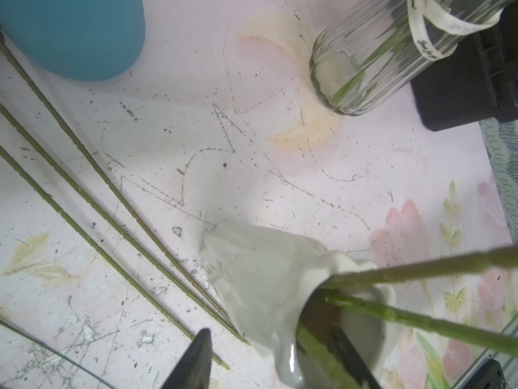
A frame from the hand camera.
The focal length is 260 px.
Depth-wise, along the approach, the blue vase lies in front of the fingers by 4.7 inches.
Laterally, the blue vase lies away from the gripper tips by 4.7 inches to the left.
In the tool frame, the up-or-down offset from the tool line to the blue vase is 4.2 inches up.
